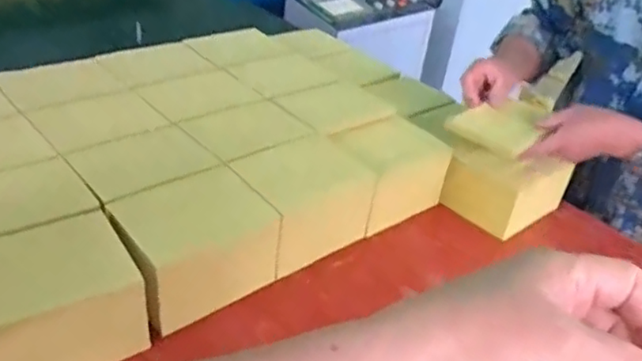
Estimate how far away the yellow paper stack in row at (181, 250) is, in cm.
70.7
